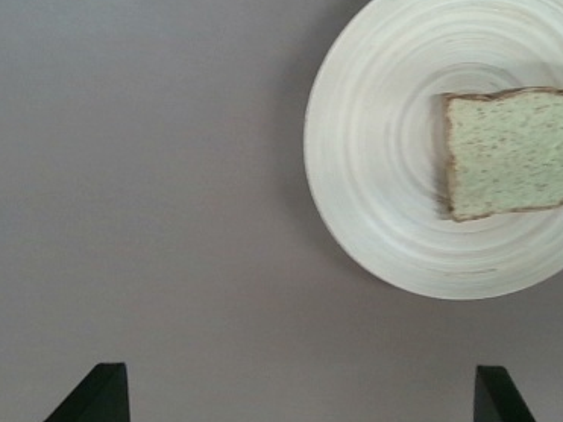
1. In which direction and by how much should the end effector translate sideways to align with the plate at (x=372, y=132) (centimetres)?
Right: 4.0 cm.
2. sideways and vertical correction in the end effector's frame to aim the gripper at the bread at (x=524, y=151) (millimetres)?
Right: 176 mm, up: 54 mm.
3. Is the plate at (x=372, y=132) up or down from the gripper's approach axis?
Up.
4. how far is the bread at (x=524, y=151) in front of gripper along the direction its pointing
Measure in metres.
Approximately 0.368 m.
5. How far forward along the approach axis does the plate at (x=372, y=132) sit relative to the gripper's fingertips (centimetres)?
Approximately 37.1 cm.
